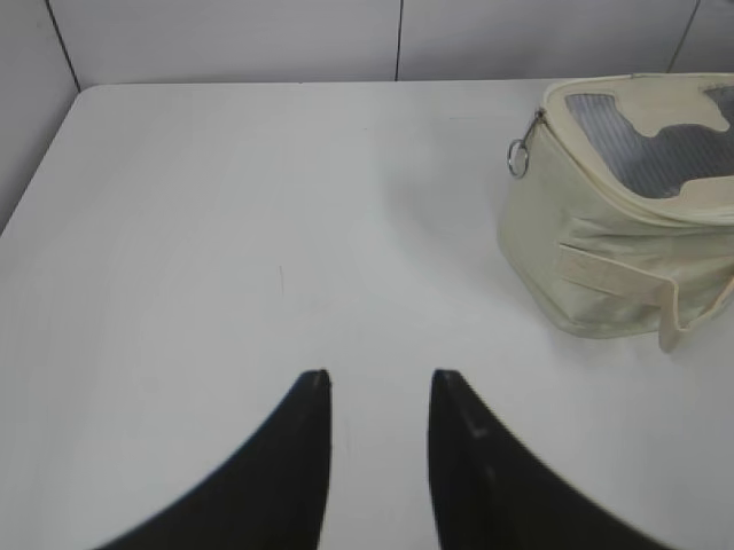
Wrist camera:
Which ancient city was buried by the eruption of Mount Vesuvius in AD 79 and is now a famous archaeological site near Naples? It was Pompeii.
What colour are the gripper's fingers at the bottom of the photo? Black
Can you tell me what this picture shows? A fabric bag-like container with mesh panels and a metal ring sits at the right of a plain, pale surface, with two gripper fingers reaching in from the bottom edge.
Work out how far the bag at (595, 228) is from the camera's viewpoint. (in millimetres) ~327 mm
